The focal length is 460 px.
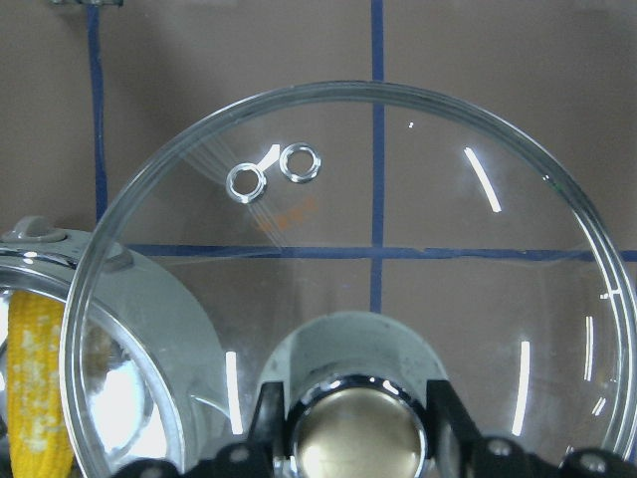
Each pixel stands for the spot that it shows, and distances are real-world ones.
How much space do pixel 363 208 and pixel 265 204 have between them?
0.086 metres

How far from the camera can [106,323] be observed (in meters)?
0.227

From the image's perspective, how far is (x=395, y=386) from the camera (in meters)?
0.138

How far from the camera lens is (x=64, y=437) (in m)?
0.329

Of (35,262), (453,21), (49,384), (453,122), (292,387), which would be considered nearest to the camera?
(292,387)

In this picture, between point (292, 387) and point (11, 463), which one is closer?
point (292, 387)

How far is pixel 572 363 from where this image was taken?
1.226ft

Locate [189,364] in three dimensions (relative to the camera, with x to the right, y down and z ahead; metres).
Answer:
(-0.090, 0.086, 0.318)

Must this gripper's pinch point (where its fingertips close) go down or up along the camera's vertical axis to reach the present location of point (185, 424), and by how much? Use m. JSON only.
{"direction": "down", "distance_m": 0.058}

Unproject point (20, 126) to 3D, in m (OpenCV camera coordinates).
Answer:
(-0.259, -0.097, 0.397)

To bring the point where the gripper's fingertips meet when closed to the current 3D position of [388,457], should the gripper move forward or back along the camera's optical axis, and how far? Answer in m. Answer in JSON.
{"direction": "back", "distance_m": 0.027}

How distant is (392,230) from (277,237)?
101 mm

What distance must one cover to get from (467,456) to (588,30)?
40.5 cm

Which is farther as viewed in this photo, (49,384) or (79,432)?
(49,384)

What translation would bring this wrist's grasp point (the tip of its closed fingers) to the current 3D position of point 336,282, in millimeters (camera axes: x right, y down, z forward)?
(3, -19, 249)

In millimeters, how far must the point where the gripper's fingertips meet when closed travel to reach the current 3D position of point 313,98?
122

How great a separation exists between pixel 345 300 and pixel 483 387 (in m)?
0.147

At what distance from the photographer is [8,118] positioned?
1.300ft

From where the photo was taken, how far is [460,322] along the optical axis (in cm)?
41.2

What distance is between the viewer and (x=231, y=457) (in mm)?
108

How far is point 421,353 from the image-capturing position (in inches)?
6.19

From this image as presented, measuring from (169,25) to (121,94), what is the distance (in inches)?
2.78

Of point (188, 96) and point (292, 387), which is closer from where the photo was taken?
point (292, 387)

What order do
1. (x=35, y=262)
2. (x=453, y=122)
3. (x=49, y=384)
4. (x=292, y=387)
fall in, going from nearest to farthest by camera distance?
(x=292, y=387), (x=453, y=122), (x=35, y=262), (x=49, y=384)

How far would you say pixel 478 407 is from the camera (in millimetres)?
415

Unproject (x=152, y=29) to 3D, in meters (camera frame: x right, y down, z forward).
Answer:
(-0.141, -0.177, 0.389)
